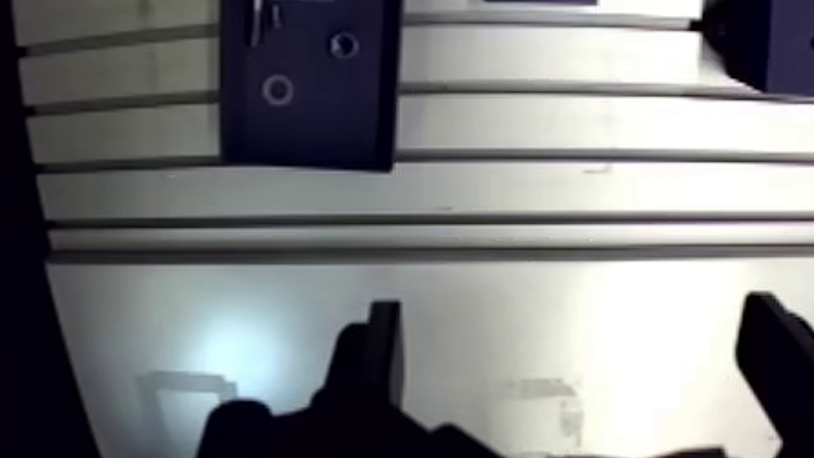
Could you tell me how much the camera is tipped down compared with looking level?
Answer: 71 deg.
